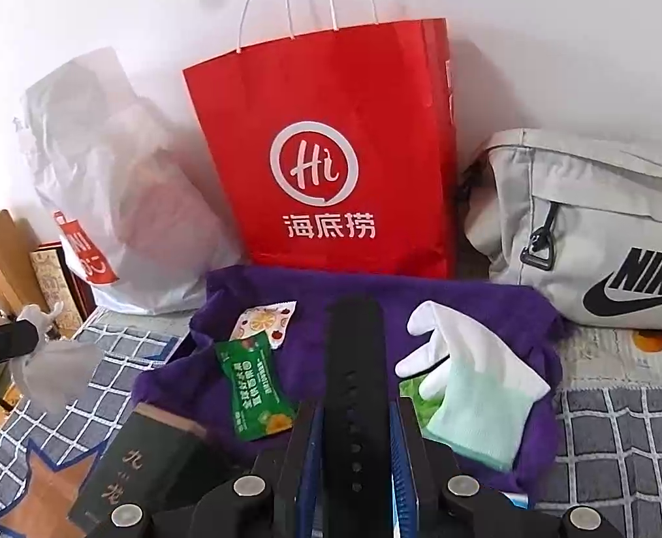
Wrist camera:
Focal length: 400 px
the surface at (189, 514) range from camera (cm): 6.8
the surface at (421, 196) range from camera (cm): 34.5
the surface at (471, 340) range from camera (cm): 27.0
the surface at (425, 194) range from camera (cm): 34.3
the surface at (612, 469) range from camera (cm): 21.6
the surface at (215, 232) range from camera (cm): 45.8
